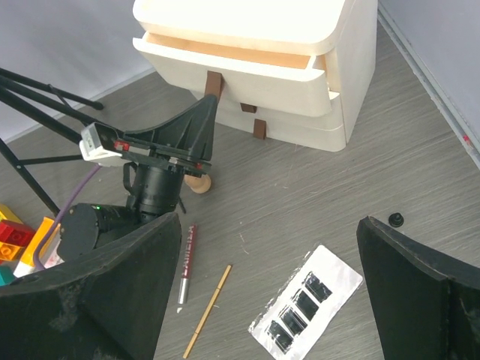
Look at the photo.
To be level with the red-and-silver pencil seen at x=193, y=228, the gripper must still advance 8.5 in.
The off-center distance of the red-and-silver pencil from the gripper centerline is 5.3 in left.
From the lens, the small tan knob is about 22.2 in away.
